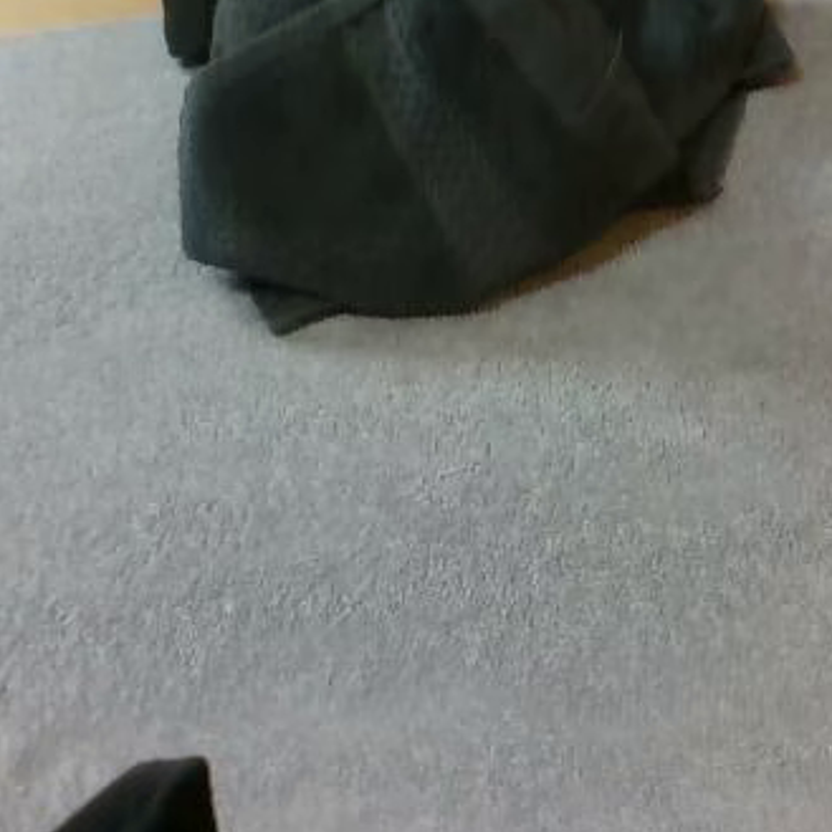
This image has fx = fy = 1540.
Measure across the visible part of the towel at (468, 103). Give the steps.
Real size ≈ 20.7 cm
Endpoints: (183, 103), (742, 103)
Size in pixels = 742 - 183 = 559 px
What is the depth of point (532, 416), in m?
0.49
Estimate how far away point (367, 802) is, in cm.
39.2
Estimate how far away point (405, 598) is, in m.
0.44
